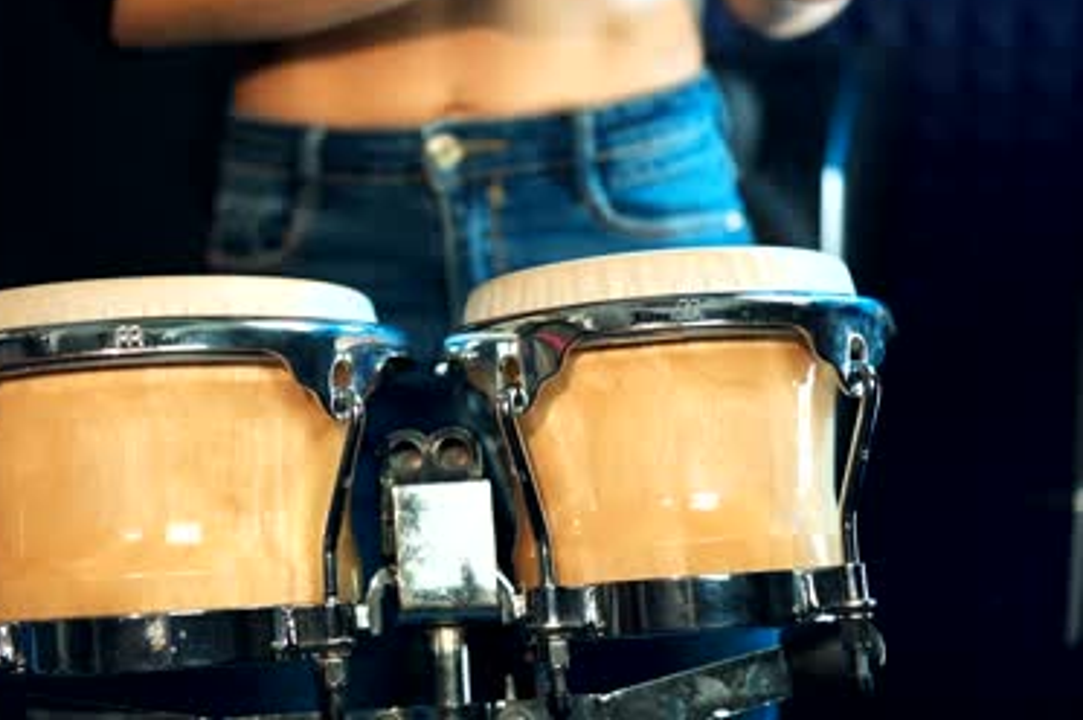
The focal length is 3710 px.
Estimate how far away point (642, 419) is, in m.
1.678
